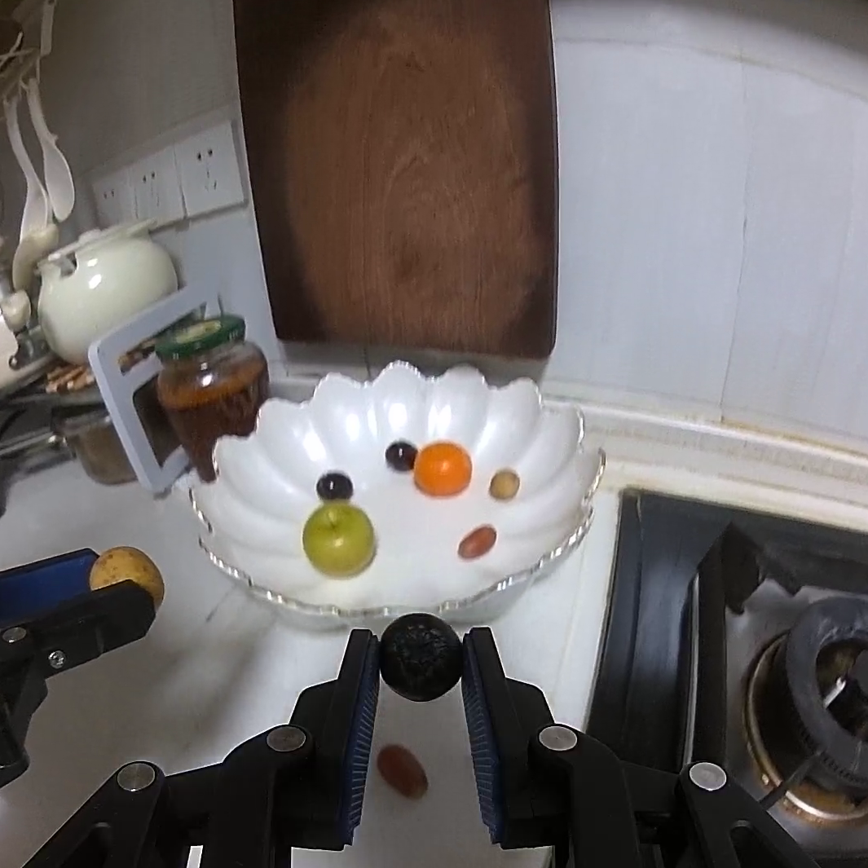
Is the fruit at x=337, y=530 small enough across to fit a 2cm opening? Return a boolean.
false
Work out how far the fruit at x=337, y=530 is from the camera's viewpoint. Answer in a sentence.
Its depth is about 31.0cm.
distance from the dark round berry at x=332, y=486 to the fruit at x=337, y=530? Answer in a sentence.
It comes to 8.1cm.
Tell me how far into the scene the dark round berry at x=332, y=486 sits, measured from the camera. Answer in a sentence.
It's 38.4cm away.
